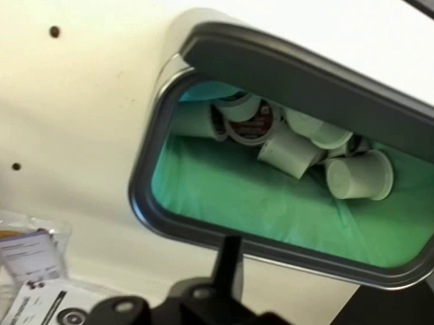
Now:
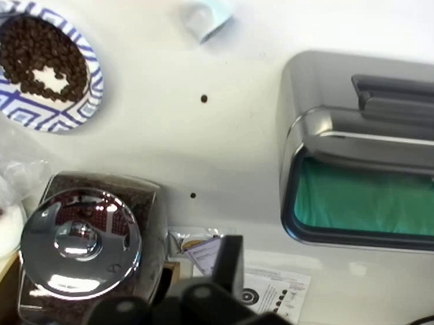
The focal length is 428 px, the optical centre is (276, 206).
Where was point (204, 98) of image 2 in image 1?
[55, 31]
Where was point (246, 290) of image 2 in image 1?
[73, 311]
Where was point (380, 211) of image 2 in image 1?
[269, 215]
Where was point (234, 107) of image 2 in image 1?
[99, 54]
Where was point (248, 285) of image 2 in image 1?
[75, 303]
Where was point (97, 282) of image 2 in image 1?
out of view
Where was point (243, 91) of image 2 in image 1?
[115, 34]
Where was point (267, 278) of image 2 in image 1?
hidden
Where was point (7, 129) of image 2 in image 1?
out of view
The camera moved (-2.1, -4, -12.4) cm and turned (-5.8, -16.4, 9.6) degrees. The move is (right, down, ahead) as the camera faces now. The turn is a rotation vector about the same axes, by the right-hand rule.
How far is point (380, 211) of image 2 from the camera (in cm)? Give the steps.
In image 1: (269, 215)
Lens distortion: small
With the camera's turn undone = (269, 215) rotated by (5.8, 16.4, -9.6) degrees = (392, 162)
Disparity in y = 162 - 211 = -49 px
Pixels from centre = 162 - 206 = -44 px
Depth = (focal length * move down - pixels from centre * move ahead) / disparity = (428 * (-4) - (-44) * (-12.4)) / (-49) = (-1712 - 545.6) / (-49) = -2257.6 / (-49) = 46.1 cm
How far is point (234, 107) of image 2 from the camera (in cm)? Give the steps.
In image 1: (99, 54)
Lens distortion: small
With the camera's turn undone = (99, 54) rotated by (5.8, 16.4, -9.6) degrees = (201, 39)
Disparity in y = 39 - 107 = -68 px
Pixels from centre = 39 - 206 = -167 px
Depth = (focal length * move down - pixels from centre * move ahead) / disparity = (428 * (-4) - (-167) * (-12.4)) / (-68) = (-1712 - 2070.8) / (-68) = -3782.8 / (-68) = 55.6 cm
